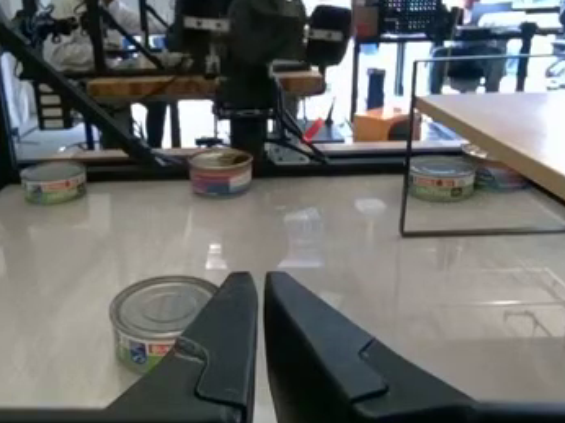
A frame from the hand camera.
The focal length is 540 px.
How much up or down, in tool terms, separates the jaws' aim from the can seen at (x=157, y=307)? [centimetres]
Down: 14.6 cm.

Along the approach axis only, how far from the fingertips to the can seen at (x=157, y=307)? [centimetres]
24.5 cm.

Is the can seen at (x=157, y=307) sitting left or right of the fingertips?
Left.

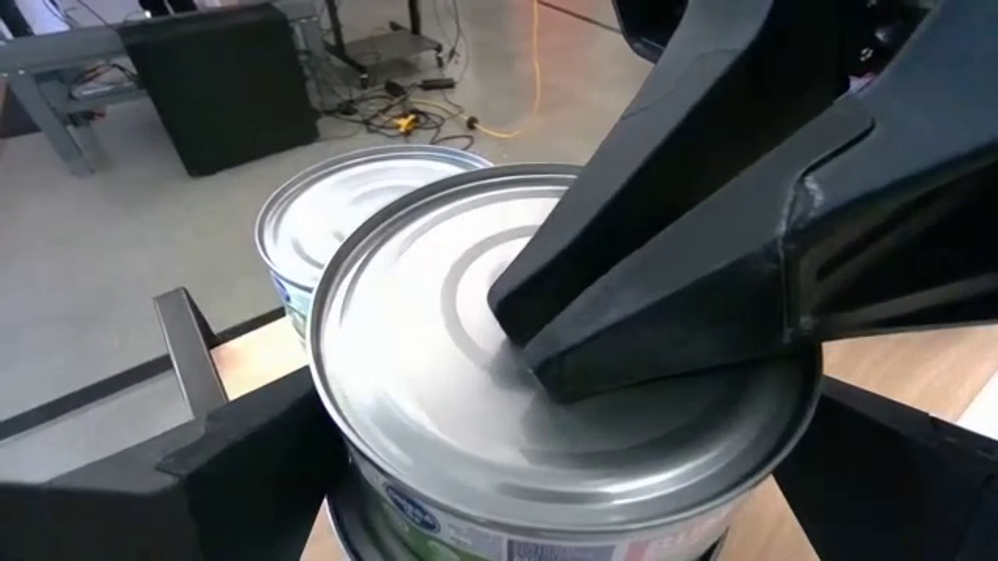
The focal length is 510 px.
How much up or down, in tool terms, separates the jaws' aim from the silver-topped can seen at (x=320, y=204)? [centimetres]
Up: 2.4 cm.

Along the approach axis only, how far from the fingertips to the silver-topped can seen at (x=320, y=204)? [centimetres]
6.6 cm.

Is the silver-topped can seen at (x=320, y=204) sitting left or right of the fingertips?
Left.

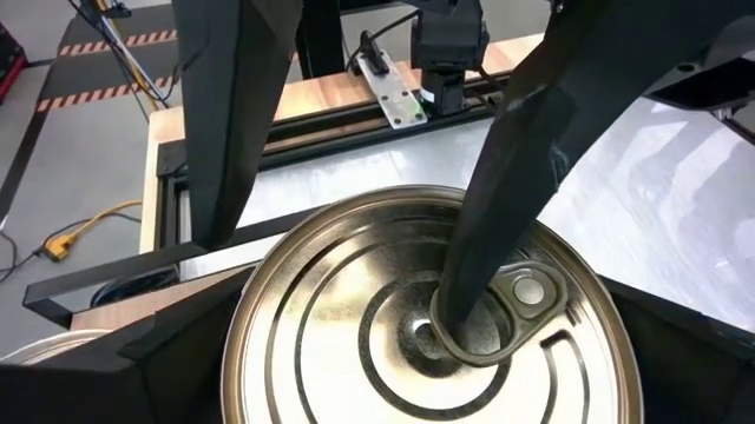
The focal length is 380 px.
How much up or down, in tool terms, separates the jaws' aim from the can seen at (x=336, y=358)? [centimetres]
Down: 0.3 cm.

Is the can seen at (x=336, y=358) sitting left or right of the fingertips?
Left.

